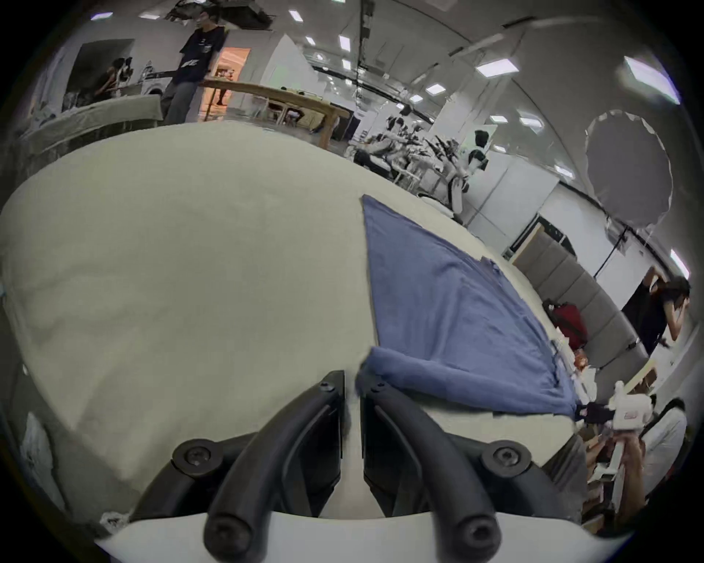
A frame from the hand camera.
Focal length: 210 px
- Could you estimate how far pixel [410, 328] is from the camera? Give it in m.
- approximately 0.193 m
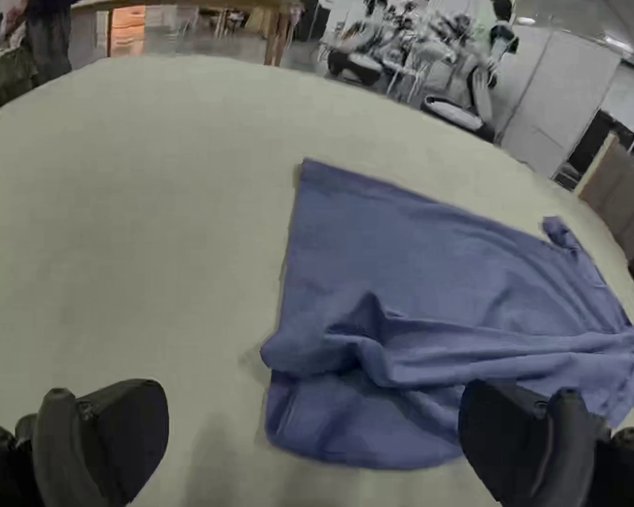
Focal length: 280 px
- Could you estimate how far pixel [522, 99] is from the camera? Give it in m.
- approximately 2.254 m
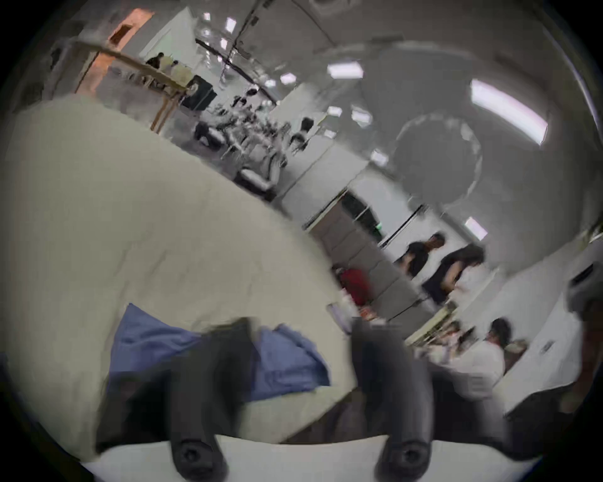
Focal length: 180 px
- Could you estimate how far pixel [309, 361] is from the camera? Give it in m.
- approximately 0.325 m
